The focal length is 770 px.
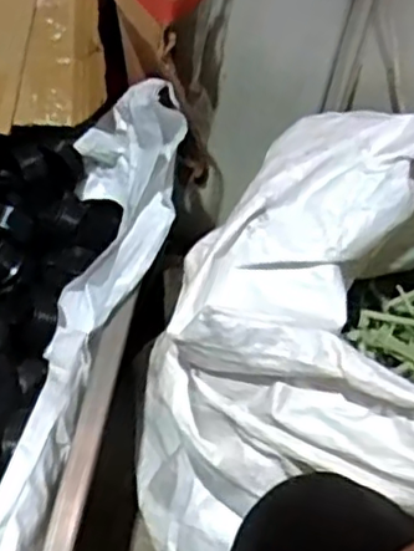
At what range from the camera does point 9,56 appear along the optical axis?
2.721 feet

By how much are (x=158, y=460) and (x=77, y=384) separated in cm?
15.6

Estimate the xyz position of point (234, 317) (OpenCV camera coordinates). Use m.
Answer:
(0.017, 0.028, 0.497)

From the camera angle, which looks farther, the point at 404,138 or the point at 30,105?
the point at 30,105

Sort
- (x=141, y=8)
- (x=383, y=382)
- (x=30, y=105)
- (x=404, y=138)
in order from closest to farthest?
(x=383, y=382) < (x=404, y=138) < (x=141, y=8) < (x=30, y=105)

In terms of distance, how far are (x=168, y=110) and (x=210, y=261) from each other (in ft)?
0.80

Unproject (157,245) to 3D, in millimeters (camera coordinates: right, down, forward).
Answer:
(-47, -27, 717)

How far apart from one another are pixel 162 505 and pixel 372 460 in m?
0.26

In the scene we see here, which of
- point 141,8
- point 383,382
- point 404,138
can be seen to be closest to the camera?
point 383,382

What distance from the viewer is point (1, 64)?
826mm

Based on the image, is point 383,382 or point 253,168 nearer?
point 383,382

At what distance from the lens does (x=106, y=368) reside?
66.4 centimetres

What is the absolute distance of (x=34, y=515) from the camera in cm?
53.5

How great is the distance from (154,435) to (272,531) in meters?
0.37

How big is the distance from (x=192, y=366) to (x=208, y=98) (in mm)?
342

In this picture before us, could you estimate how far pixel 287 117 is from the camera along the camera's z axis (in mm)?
866

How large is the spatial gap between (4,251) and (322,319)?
0.36 m

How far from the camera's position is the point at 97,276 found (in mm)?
753

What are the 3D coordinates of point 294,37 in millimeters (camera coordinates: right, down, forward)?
(85, -237, 803)

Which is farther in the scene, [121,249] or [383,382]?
[121,249]

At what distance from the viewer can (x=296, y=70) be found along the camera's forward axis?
2.737ft

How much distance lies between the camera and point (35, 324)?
710 millimetres

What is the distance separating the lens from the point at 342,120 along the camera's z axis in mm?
595
